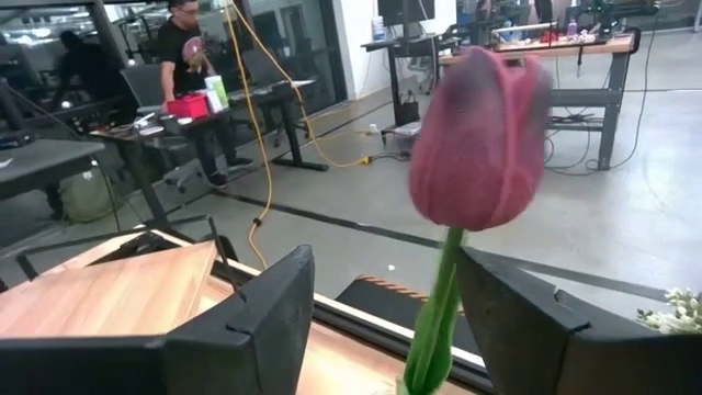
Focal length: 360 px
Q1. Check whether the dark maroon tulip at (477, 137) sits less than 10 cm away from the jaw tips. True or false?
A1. true

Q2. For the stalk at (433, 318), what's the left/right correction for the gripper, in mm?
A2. 14 mm right

